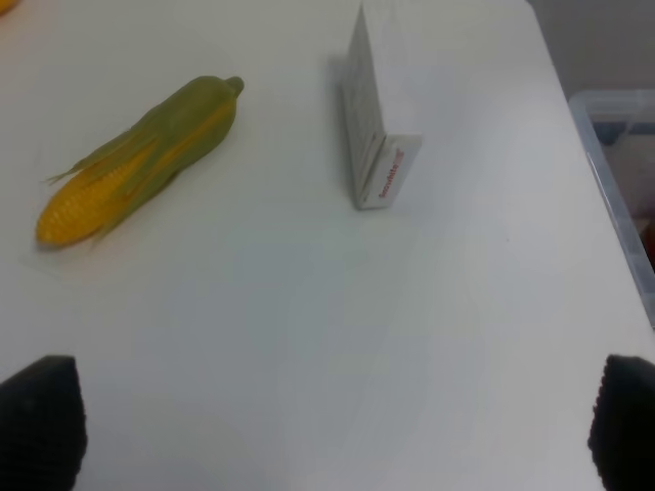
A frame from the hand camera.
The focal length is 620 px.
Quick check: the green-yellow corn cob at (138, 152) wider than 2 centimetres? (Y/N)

Y

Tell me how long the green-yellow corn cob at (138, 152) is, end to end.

Maybe 19.5 centimetres.

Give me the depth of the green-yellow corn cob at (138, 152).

About 44.4 centimetres from the camera.

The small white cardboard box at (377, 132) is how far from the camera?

Maybe 43.8 centimetres.

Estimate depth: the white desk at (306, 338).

Somewhere near 41.5 centimetres.

